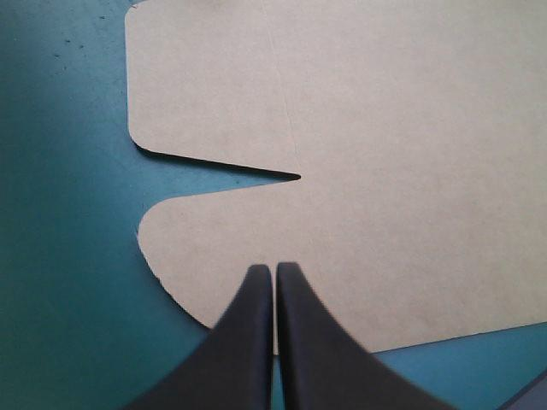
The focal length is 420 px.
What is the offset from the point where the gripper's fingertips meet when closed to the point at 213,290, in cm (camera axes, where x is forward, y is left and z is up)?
(9.6, 3.1, -2.3)

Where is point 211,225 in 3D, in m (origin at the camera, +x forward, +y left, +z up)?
(0.230, 0.032, -0.023)

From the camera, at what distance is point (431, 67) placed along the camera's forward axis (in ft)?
0.949

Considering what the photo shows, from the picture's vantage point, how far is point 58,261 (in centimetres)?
21.6

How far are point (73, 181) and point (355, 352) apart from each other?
20.5 centimetres

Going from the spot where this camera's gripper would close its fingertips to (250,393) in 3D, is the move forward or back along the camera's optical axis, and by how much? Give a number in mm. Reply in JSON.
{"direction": "back", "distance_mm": 59}

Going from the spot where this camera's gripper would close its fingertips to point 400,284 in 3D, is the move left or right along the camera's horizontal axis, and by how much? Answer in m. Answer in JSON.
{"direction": "right", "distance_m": 0.067}

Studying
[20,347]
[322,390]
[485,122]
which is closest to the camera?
[322,390]

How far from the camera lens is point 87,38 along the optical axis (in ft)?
0.906

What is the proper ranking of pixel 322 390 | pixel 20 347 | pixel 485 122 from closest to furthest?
pixel 322 390
pixel 20 347
pixel 485 122

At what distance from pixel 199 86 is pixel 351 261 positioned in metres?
0.142

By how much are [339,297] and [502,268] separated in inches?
3.63

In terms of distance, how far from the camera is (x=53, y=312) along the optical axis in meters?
0.206

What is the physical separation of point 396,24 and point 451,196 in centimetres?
13.4

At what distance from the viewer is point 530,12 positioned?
0.320m

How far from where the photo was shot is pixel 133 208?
0.758ft

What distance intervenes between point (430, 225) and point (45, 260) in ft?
0.676

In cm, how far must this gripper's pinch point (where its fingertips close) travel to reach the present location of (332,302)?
10.7

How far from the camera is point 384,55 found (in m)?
0.290

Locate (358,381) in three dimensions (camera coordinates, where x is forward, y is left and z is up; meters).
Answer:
(0.064, -0.013, -0.030)

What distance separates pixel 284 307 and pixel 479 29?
29.6 cm

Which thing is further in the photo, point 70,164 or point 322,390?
point 70,164

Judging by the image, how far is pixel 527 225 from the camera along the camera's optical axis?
0.245 m

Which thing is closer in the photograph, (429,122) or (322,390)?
(322,390)

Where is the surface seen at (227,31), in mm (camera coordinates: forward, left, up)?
(289, 29, 104)

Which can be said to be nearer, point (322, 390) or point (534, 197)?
point (322, 390)

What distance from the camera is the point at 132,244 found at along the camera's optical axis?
8.77 inches
